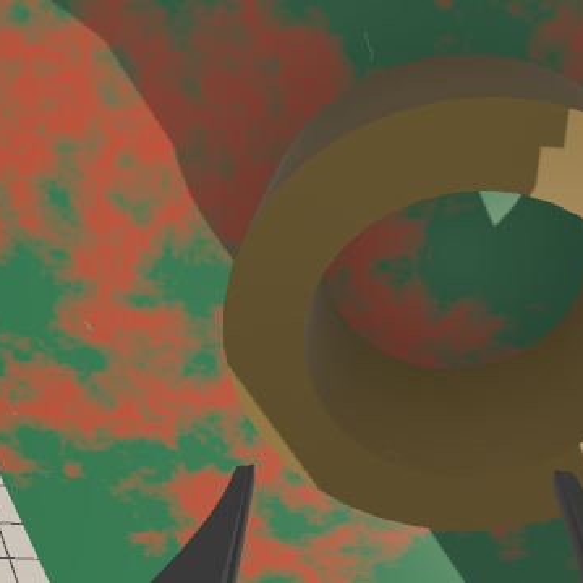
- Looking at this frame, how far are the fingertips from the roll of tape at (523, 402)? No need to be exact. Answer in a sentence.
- That's about 0.07 m.
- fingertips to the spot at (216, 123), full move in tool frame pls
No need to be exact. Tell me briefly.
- Looks like 0.05 m left, 0.05 m up and 0.08 m forward.
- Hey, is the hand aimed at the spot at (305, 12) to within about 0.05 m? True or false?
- false
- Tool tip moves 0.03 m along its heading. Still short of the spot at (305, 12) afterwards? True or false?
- true
